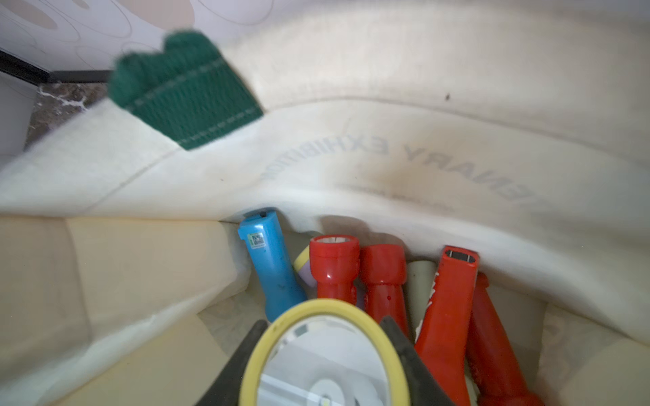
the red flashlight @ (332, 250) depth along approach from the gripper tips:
9 cm.
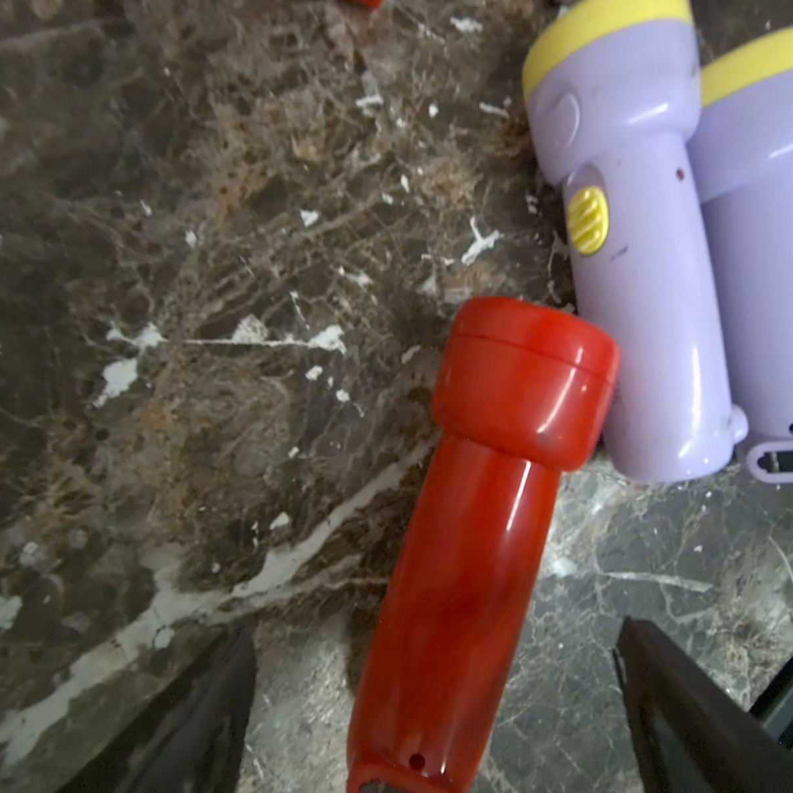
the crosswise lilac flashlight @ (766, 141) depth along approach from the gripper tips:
8 cm.
